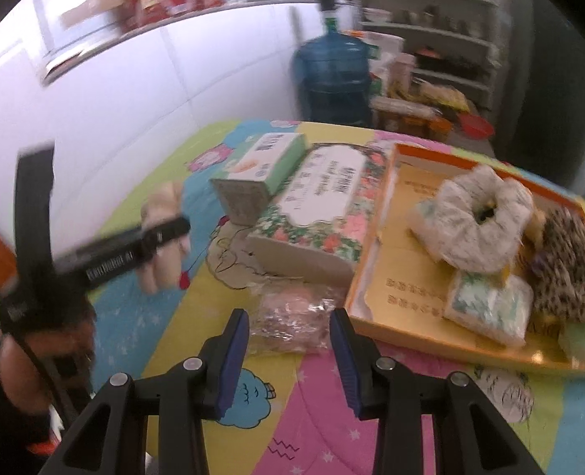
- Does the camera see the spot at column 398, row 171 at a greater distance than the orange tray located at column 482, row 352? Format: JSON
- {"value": true}
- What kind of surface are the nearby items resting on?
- A table with a colourful, butterfly-patterned cover
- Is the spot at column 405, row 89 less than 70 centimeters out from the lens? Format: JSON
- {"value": false}
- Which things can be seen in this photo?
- There are patterned boxes, a wooden tray holding wrapped and bunched items, a crinkly packet, a blue water jug, a shelf and black robot grippers.
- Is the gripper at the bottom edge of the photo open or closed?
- The gripper is open, with its two black fingers apart.
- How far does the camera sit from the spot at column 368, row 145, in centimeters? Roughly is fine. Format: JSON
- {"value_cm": 34}
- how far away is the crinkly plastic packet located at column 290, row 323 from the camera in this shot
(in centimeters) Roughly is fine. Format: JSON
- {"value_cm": 16}
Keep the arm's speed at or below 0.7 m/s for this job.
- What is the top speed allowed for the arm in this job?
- The top speed allowed for the arm is 0.7 m/s.
